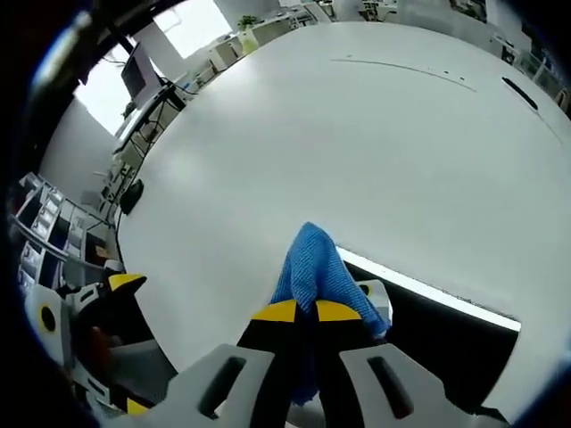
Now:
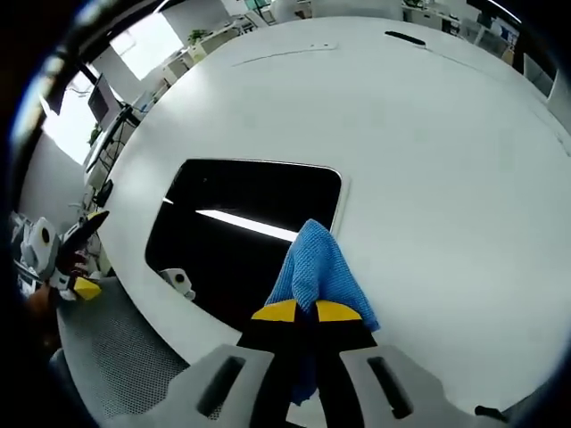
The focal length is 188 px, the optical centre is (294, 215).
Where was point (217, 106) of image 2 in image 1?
[356, 134]
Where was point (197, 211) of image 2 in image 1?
hidden
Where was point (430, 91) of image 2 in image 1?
out of view
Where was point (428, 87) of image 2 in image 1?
out of view
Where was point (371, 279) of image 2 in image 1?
out of view
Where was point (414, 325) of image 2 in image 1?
out of view
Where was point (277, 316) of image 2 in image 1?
on the gripper
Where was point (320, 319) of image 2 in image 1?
on the gripper
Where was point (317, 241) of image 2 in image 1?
moved
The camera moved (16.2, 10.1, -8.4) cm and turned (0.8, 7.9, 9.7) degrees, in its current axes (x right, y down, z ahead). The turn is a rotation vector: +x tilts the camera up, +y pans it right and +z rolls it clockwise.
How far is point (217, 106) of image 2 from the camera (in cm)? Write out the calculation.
Match in image 1: (356, 134)
Lens distortion: too large to triangulate
Depth by eye ≈ 26.8 cm
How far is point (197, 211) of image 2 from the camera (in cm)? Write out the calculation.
Match in image 1: hidden, so can't triangulate
Depth by eye ≈ 18.3 cm
